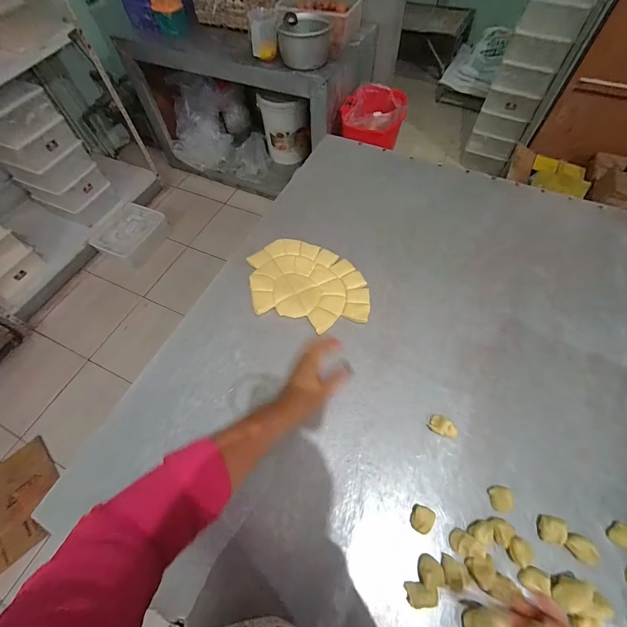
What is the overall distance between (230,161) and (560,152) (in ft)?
6.594

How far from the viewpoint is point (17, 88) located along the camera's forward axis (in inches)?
54.88

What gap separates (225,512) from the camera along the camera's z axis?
1.537 ft

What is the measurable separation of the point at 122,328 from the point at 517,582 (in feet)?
6.099

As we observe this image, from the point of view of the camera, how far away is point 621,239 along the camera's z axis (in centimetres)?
70.9

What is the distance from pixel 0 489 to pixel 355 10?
107.06 inches

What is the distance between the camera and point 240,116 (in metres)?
2.323

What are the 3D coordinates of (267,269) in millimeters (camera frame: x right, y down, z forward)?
(-102, -98, 686)

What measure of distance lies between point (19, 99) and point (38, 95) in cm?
8.6

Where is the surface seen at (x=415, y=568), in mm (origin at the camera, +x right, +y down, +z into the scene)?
(143, 356, 433)

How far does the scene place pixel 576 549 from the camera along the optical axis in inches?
16.89

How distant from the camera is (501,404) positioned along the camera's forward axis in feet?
1.776

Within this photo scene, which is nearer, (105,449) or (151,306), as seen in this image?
(105,449)

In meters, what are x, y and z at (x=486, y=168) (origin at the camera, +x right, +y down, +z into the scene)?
(1.193, -1.000, 2.134)

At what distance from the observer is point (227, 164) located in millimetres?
2139

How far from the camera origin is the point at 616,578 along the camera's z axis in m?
0.423

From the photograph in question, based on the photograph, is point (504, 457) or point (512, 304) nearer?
point (504, 457)

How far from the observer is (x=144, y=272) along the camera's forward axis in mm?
1844

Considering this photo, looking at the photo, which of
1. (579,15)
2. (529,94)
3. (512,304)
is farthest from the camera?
(529,94)

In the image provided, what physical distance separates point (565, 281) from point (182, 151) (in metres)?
2.367

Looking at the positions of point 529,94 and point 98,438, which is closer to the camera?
point 98,438

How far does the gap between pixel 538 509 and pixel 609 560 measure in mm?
95

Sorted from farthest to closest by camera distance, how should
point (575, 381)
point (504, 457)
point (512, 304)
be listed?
point (512, 304)
point (575, 381)
point (504, 457)
